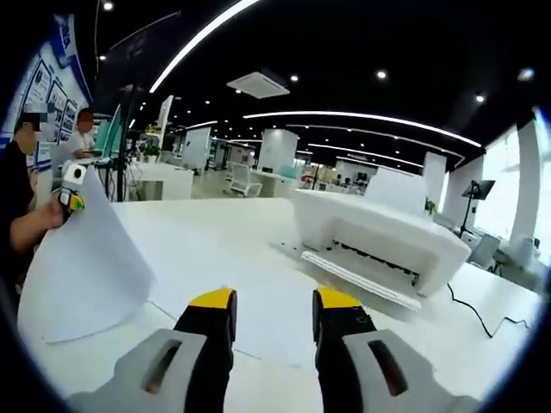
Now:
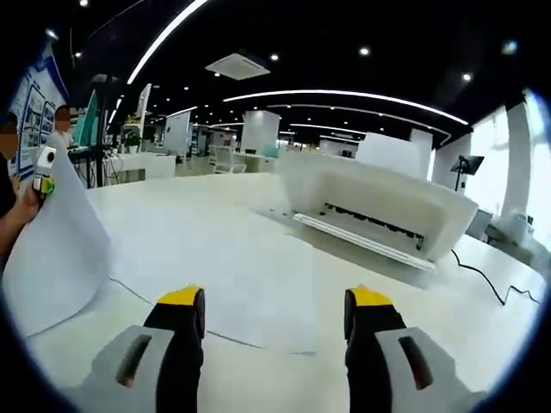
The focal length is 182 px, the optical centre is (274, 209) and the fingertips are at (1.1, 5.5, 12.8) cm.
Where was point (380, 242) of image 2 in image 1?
[377, 281]
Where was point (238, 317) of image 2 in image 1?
[248, 339]
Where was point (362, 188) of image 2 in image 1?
[365, 230]
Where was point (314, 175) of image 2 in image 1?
[323, 218]
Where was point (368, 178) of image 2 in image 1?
[370, 223]
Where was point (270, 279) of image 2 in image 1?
[277, 310]
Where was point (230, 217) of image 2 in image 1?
[245, 248]
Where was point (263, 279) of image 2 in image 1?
[271, 309]
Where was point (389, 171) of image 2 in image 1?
[389, 218]
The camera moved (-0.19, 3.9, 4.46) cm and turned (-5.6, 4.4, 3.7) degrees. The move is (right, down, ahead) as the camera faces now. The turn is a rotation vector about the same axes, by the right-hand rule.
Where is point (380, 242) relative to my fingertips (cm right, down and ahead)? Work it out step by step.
Same point in image 1: (377, 281)
Lens distortion: too large to triangulate
Depth ≈ 29.5 cm
Right of the camera ≈ 19.9 cm
Down from the camera ≈ 6.2 cm
Offset = (right, down, depth) - fingertips = (19.9, 6.2, 29.5) - (1.1, 5.5, 12.8) = (18.8, 0.7, 16.7) cm
Is that point where the fingertips would close? no
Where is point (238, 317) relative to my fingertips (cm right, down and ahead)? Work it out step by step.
Same point in image 1: (248, 339)
Lens distortion: too large to triangulate
Depth ≈ 13.7 cm
Right of the camera ≈ -3.2 cm
Down from the camera ≈ 9.5 cm
Offset = (right, down, depth) - fingertips = (-3.2, 9.5, 13.7) - (1.1, 5.5, 12.8) = (-4.3, 4.0, 0.9) cm
Is that point where the fingertips would close? no
